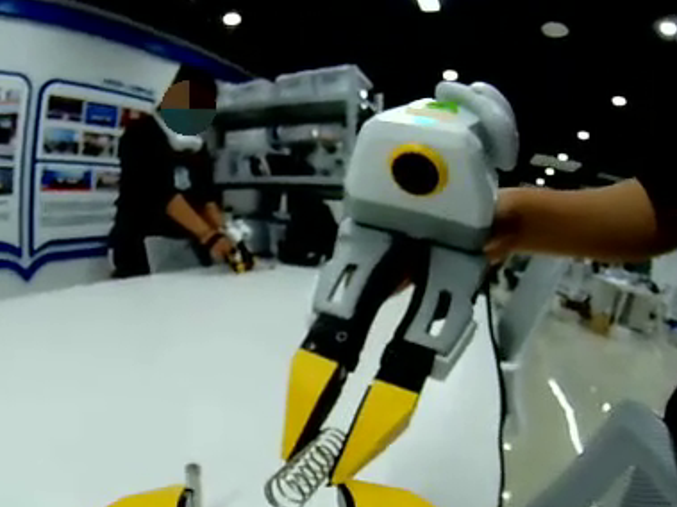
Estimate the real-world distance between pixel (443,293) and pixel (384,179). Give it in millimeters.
It comes to 60 mm.
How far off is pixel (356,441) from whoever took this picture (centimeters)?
Maybe 13.5 cm.
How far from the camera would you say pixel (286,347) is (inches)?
Pixel (286,347) sits about 26.8 in away.
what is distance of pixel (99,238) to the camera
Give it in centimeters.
Somewhere near 214.2 cm.
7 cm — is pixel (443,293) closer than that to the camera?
No.
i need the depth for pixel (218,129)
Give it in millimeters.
Somewhere near 3044 mm.
